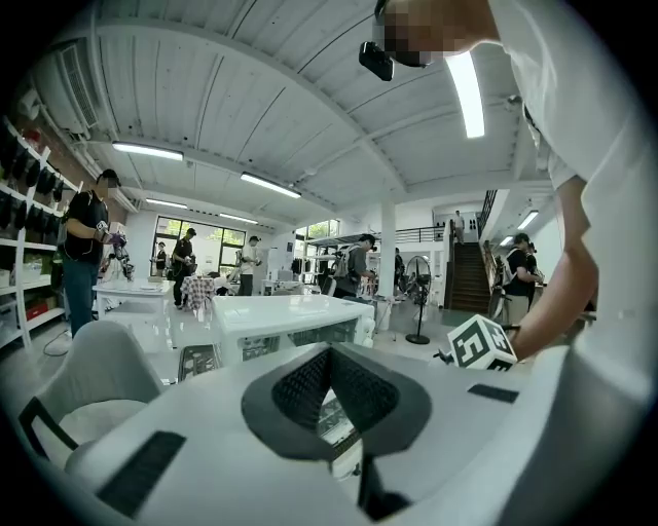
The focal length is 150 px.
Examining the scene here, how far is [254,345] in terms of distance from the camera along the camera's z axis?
1.499ft

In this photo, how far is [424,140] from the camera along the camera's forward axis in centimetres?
165.7

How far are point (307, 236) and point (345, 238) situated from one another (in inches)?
79.86

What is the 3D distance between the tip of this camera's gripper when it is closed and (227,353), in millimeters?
201

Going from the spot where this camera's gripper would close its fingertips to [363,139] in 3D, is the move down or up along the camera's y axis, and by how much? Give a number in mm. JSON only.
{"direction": "up", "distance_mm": 1698}

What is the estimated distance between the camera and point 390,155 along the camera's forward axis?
2.13 meters

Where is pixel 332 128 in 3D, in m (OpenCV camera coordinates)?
(0.063, -1.876, 1.737)

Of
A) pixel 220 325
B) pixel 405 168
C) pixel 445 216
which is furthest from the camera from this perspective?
pixel 445 216

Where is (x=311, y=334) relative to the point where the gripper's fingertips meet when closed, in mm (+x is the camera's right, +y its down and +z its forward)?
(-75, 223, 473)

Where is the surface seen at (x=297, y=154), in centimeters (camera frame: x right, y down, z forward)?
(-51.5, -187.7, 229.3)

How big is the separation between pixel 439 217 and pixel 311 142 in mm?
5685

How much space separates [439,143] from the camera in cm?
162.3

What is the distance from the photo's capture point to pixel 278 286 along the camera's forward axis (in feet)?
11.60

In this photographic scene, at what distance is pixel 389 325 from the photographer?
311.2cm

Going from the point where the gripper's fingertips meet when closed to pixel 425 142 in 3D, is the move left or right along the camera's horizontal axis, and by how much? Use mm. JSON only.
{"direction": "right", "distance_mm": 1400}

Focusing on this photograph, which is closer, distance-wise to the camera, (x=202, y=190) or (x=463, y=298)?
(x=202, y=190)

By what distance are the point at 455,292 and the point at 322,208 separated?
481.8 centimetres

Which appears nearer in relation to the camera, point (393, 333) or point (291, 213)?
point (393, 333)

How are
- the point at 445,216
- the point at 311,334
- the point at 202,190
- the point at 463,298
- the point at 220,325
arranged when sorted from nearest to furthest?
the point at 220,325 < the point at 311,334 < the point at 202,190 < the point at 463,298 < the point at 445,216

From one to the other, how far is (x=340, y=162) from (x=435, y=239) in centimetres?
503.4

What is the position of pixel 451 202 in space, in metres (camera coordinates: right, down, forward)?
(4.674, -2.344, 4.729)

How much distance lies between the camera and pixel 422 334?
2.54 m

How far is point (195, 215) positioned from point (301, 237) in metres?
3.95

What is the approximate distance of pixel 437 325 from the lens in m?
2.36

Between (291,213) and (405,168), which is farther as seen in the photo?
(291,213)

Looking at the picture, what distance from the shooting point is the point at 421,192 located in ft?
8.95

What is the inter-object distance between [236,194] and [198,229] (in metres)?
2.32
